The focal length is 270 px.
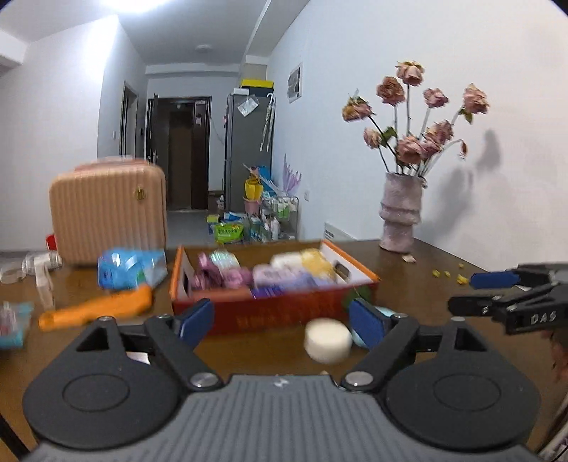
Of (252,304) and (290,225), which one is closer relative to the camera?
(252,304)

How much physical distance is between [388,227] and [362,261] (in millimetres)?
172

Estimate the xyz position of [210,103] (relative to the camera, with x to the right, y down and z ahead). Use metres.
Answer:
(-1.288, -2.374, 4.179)

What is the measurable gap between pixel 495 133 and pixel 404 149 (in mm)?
362

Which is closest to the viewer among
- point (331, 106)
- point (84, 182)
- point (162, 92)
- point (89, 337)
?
point (89, 337)

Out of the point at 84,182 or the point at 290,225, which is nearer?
the point at 84,182

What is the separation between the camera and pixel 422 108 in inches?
33.25

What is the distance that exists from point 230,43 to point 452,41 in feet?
11.282

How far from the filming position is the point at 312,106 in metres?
1.898

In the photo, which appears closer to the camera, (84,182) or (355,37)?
(84,182)

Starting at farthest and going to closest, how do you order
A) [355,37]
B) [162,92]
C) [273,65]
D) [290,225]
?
[162,92], [273,65], [290,225], [355,37]

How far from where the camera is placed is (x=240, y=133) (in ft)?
9.678

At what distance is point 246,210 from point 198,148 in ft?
7.044

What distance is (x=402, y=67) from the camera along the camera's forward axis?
1.733ft

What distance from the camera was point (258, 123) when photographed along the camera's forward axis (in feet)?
9.738

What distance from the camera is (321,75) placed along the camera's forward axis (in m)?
1.686

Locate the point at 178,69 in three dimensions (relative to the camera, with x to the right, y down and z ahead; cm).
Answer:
(-177.7, -284.6, 361.1)

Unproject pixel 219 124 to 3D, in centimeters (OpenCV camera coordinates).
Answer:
(-113.5, -199.3, 433.3)

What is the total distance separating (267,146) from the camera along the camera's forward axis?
307.9cm

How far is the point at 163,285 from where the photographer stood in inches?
19.73

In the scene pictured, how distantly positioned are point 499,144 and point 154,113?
15.332 ft

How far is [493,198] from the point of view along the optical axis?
603 mm

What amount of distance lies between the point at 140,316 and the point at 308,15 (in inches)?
101.17
